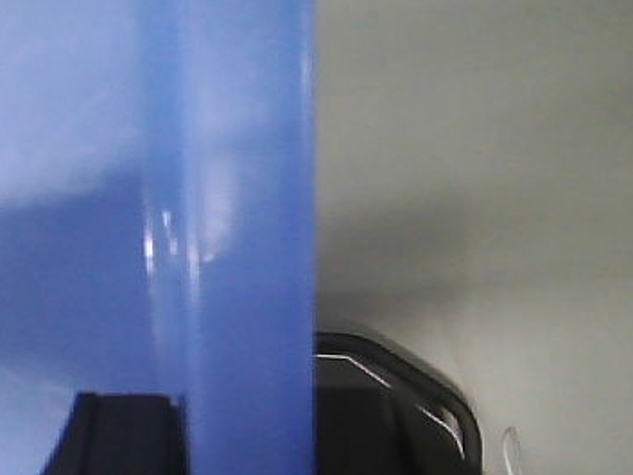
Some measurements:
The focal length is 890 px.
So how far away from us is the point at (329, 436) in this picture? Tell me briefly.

10.0 centimetres, roughly.

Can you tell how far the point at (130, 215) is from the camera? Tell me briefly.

Approximately 16.3 centimetres.

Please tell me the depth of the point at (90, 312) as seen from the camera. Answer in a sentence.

I'd say 16.4 centimetres.

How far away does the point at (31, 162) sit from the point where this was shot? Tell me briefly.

Around 14.8 centimetres.

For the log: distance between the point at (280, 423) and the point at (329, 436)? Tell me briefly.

Approximately 0.8 centimetres.

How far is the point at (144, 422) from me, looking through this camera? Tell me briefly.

Somewhere near 9.7 centimetres.

